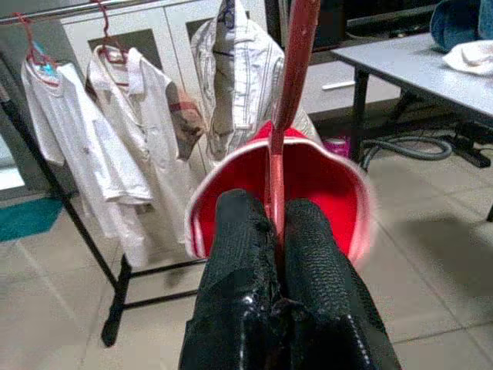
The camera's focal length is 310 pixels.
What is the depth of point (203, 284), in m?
0.064
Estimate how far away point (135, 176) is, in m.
0.724
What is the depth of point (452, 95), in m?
0.450
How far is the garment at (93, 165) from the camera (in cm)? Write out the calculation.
True span ≈ 54.1 cm
Endpoints: (26, 61), (147, 250)
Span in pixels = √((147 - 26)² + (250 - 61)²) = 224 px
Distance from the camera = focal length · true span / span in pixels = 310 · 54.1 / 224 = 74.9 cm
